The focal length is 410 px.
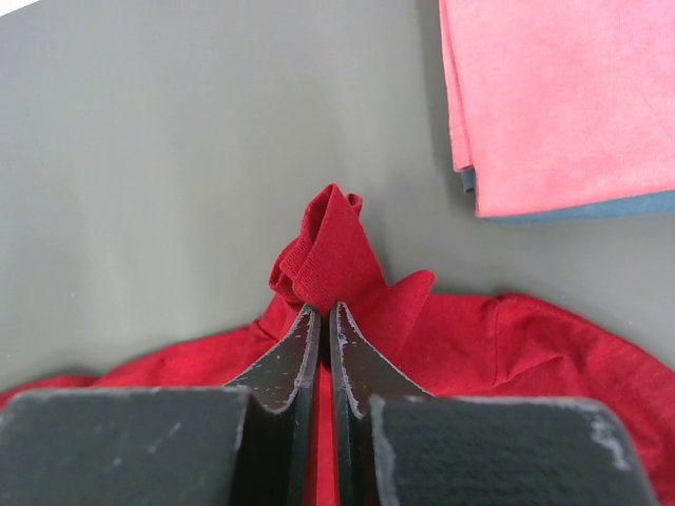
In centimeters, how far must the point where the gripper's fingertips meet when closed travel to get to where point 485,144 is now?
12.0

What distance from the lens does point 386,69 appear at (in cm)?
26.6

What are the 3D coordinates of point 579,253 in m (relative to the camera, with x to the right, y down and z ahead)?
(0.140, -0.002, 0.238)

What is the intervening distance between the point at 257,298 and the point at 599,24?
238 millimetres

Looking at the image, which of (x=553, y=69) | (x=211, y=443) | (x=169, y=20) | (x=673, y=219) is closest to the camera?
(x=211, y=443)

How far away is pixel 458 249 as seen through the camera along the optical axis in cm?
25.2

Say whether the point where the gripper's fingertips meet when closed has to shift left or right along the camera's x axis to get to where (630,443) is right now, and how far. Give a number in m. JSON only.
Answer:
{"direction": "right", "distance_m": 0.028}

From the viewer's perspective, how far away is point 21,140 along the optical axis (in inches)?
12.72

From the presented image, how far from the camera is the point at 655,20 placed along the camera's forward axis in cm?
18.1

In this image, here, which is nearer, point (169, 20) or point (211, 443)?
point (211, 443)

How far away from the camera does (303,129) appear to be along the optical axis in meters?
0.28

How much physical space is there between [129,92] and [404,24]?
0.20 metres

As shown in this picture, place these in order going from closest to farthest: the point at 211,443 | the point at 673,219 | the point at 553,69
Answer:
the point at 211,443
the point at 553,69
the point at 673,219

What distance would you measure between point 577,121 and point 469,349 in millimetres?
135

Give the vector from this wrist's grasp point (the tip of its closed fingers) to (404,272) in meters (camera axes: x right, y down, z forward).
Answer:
(0.045, -0.010, 0.109)

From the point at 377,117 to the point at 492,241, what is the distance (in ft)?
0.35

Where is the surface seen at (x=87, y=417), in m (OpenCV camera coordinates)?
(-0.020, 0.013, 0.032)

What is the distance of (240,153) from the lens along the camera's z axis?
28.4 cm

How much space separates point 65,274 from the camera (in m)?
0.31

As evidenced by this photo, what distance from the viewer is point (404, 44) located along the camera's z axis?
264mm

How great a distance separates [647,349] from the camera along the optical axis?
0.23m

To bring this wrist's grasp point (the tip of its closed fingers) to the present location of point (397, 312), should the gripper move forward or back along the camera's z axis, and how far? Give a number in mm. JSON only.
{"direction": "forward", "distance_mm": 50}

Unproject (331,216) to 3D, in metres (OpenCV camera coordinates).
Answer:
(-0.002, -0.015, 0.158)

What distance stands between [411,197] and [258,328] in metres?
0.13

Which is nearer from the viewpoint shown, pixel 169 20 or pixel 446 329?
pixel 446 329

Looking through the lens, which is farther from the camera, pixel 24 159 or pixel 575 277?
pixel 24 159

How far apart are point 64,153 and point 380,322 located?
28.3 centimetres
